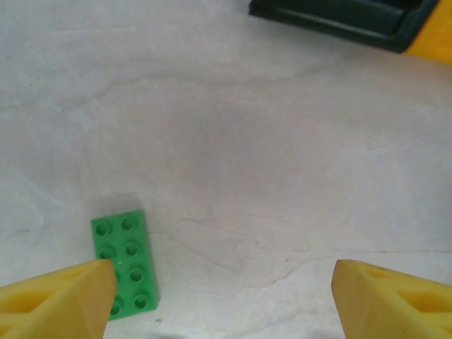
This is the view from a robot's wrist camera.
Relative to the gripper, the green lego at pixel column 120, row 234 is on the left.
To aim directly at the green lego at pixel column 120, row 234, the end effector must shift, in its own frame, down.
